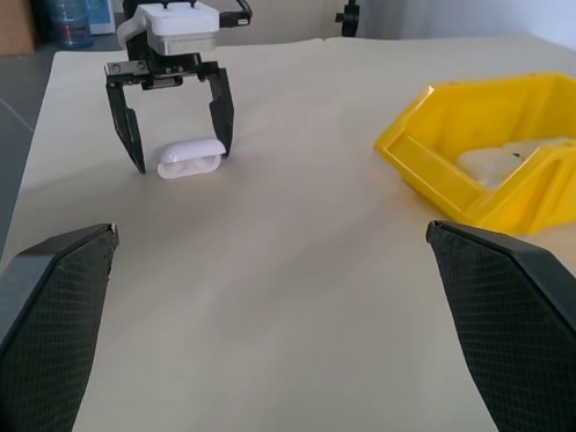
If you measured the case with a tape, what would you get along its longest side?
roughly 6 cm
What does the case measure across?
roughly 3 cm
So how far away from us is the case in this picture?
roughly 39 cm
